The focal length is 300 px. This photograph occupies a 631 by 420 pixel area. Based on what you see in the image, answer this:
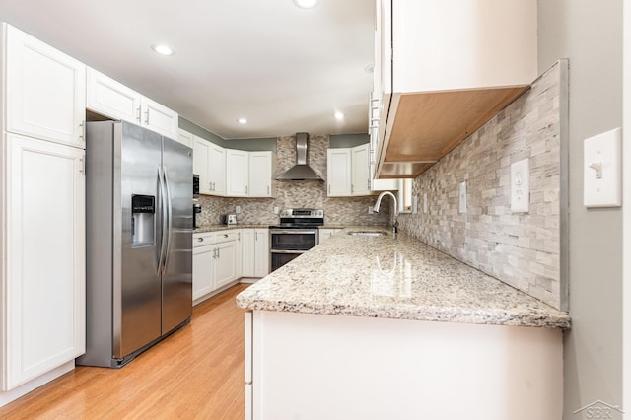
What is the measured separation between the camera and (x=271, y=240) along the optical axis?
4641mm

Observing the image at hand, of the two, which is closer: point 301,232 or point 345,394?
point 345,394

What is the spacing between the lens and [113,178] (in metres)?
2.11

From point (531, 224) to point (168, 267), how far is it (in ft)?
8.66

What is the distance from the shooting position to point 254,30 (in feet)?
7.10

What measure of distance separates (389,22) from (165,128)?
2.80m

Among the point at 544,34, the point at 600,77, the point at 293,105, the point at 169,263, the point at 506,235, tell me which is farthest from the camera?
the point at 293,105

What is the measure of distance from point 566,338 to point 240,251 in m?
4.38

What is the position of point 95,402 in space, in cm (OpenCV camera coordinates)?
(-126, 110, 171)

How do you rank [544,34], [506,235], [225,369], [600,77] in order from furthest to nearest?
1. [225,369]
2. [506,235]
3. [544,34]
4. [600,77]

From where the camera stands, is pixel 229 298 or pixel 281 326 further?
pixel 229 298

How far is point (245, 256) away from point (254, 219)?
0.85 meters

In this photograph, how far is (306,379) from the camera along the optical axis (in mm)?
651

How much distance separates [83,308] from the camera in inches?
81.4

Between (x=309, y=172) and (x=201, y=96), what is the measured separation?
1974 mm

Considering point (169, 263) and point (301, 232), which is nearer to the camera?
point (169, 263)

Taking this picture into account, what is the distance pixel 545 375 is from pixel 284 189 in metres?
4.78

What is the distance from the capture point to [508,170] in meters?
0.76

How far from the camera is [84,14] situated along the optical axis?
1981mm

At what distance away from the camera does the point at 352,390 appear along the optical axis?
632mm

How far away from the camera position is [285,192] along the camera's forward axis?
17.1 ft

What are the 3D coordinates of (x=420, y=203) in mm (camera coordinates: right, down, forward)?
(736, -45, 2098)

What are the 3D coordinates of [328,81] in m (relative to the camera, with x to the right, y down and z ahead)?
(0.13, -1.29, 2.99)
